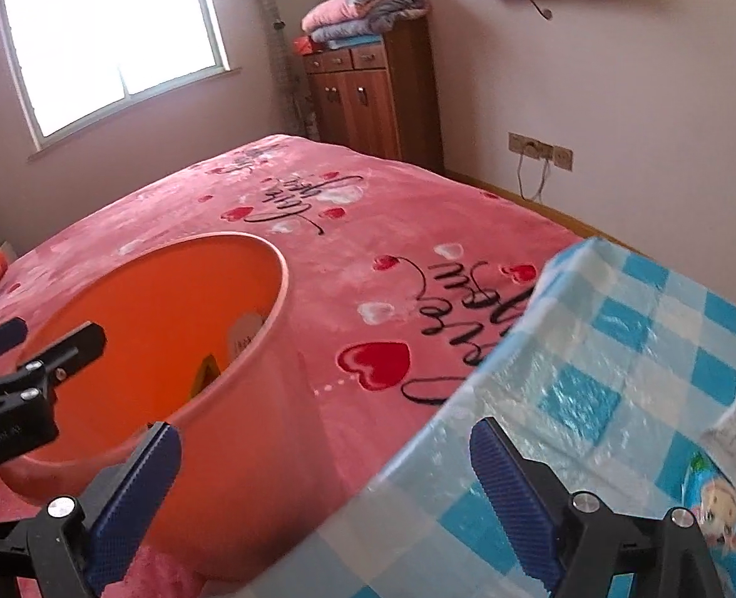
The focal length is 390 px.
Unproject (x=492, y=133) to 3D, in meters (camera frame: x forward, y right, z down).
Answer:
(1.699, 0.622, -0.807)

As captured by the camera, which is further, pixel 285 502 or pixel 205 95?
pixel 205 95

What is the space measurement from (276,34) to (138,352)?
2.673m

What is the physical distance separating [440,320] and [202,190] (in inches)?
38.66

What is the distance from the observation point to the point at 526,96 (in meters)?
1.422

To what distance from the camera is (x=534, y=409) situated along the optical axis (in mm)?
255

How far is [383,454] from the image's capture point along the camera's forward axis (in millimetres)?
366

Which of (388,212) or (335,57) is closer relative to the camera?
(388,212)

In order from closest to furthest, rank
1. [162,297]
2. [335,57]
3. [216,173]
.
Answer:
1. [162,297]
2. [216,173]
3. [335,57]

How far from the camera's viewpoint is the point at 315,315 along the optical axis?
0.562 meters

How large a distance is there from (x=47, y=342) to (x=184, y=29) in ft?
9.226

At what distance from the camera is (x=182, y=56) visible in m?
2.083

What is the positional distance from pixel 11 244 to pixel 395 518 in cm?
293.5

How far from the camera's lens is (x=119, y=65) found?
1854 millimetres

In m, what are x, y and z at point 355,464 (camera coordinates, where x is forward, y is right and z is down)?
(0.360, -0.010, 0.165)

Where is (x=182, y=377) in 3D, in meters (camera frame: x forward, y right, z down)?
(0.304, -0.161, 0.068)

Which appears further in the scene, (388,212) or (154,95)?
(154,95)

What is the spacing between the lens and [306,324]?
21.66 inches

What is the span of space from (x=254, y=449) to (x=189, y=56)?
9.479 feet

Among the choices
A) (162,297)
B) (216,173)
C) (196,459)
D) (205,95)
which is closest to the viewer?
(196,459)

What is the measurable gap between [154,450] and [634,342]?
1.186 feet

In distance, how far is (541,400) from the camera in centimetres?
26.0

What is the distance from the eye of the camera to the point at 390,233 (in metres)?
0.710
